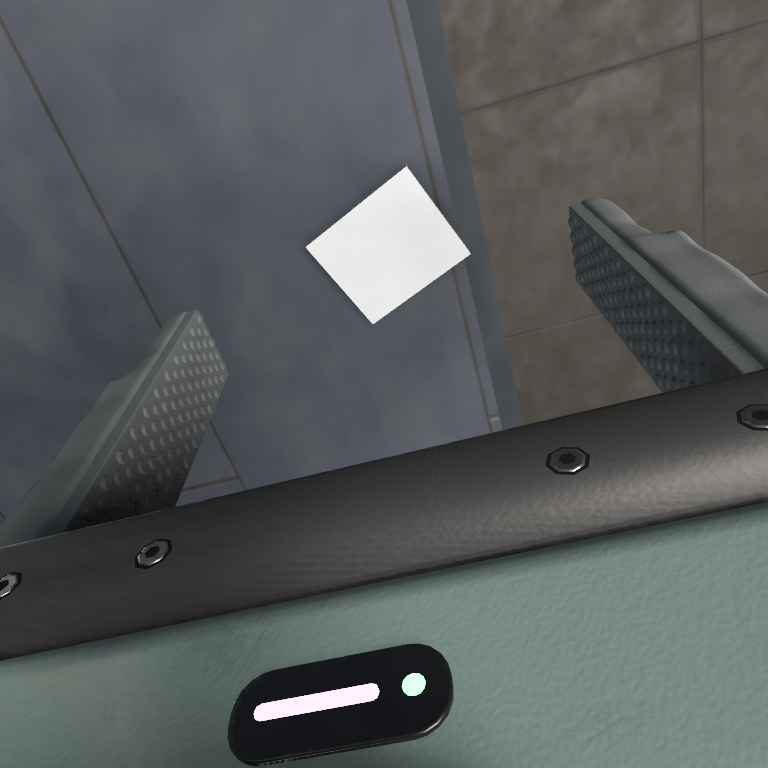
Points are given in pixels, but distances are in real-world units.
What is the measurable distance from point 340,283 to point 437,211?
46 millimetres

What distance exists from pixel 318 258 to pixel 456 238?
5.3 centimetres

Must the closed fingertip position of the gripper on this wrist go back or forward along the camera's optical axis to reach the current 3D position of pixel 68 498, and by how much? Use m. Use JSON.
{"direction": "back", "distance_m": 0.071}

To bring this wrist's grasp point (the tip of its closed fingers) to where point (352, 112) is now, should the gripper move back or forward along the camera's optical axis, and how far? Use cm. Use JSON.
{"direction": "forward", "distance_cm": 2.6}

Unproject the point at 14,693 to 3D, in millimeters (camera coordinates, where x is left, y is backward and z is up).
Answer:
(37, -61, -31)

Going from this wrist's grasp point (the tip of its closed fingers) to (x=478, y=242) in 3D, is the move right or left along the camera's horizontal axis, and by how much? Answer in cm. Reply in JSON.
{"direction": "right", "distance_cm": 4.3}

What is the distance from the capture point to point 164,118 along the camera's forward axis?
0.209 metres

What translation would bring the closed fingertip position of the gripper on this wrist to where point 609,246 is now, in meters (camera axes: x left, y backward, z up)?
(-0.051, 0.043, 0.005)

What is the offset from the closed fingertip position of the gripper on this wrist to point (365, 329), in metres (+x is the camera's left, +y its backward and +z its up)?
(0.008, -0.068, -0.004)

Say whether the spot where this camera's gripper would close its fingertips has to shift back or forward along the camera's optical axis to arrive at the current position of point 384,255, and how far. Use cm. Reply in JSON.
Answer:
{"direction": "forward", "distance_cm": 4.9}

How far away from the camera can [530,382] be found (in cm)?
120.2

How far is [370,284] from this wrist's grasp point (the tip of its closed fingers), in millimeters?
56

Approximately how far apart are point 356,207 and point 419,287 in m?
0.039

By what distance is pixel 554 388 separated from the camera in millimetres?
1210

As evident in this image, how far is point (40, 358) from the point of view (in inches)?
10.09

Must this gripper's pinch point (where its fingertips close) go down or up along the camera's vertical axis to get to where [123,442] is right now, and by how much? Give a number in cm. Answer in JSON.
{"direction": "down", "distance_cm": 3.9}

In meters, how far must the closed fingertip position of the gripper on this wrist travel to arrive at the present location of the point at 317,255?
0.059

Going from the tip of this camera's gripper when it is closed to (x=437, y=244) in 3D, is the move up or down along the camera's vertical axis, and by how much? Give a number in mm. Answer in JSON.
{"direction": "up", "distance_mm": 26}

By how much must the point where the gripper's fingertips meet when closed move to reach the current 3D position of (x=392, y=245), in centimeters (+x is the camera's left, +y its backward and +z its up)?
(-0.2, -4.7, 2.6)

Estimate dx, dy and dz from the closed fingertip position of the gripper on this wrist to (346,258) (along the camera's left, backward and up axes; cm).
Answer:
(1.5, -4.9, 2.1)
